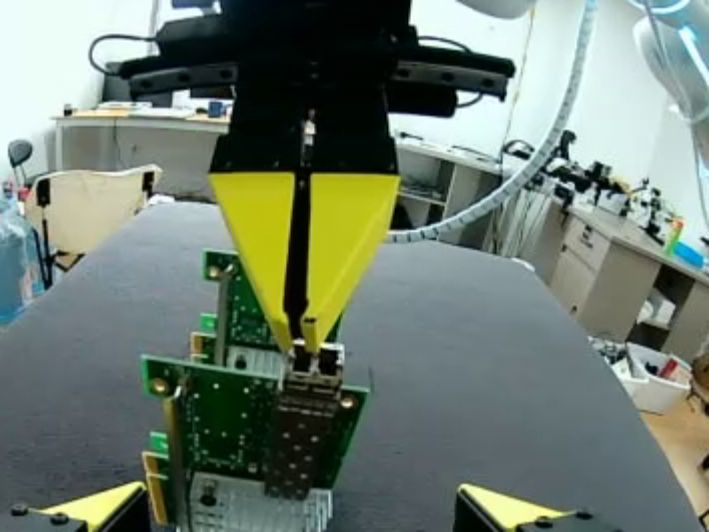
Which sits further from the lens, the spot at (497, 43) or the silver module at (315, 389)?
spot at (497, 43)
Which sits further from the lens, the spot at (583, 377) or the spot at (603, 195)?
spot at (603, 195)
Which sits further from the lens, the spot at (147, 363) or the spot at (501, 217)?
spot at (501, 217)
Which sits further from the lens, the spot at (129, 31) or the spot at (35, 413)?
spot at (129, 31)
